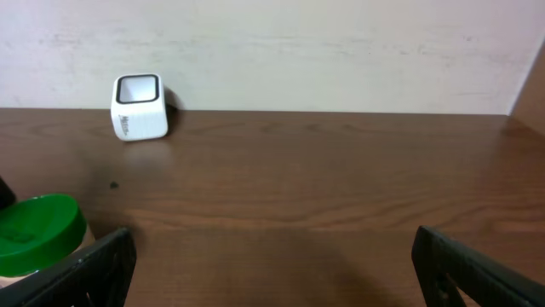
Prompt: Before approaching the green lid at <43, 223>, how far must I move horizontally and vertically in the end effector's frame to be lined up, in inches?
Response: 6.9 to the left; 2.6 down

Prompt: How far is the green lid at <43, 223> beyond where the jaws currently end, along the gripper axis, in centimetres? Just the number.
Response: 9.5

